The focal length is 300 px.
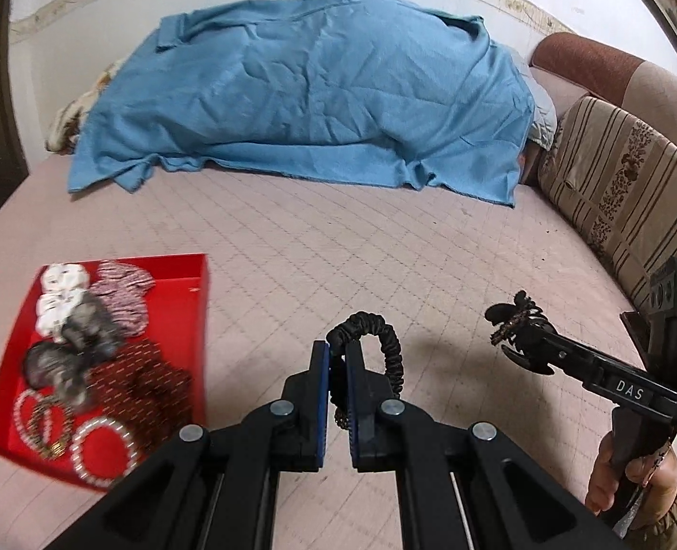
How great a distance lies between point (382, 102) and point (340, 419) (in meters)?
0.504

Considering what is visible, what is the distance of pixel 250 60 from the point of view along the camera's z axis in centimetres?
43.8

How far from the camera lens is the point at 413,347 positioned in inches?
10.95

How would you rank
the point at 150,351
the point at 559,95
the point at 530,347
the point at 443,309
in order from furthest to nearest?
the point at 559,95, the point at 443,309, the point at 150,351, the point at 530,347

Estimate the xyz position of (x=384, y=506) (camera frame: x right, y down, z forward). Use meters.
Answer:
(0.034, 0.170, 0.165)

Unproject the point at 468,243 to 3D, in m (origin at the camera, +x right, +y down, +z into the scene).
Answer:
(0.197, -0.048, 0.415)

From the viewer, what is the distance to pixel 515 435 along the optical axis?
211mm

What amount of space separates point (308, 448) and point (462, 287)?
1.063 feet

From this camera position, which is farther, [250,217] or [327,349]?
[250,217]

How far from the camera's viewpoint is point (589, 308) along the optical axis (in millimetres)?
346

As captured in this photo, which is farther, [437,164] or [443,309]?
[437,164]

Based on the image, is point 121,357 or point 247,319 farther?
point 247,319

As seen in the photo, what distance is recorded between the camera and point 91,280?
24.3cm

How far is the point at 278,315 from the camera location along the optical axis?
282 millimetres

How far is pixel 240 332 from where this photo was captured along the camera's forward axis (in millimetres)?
262

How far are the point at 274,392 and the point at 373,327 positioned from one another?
137 mm

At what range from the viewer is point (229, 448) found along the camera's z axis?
0.214 ft

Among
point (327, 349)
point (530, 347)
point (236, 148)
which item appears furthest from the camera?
point (236, 148)

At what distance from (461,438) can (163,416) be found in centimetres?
19.4

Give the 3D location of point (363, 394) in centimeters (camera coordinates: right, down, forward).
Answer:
(0.8, 3.8, 8.8)

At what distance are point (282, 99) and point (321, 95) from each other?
6.7 centimetres

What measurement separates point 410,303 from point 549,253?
33.2cm

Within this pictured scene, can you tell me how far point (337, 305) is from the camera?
0.303m
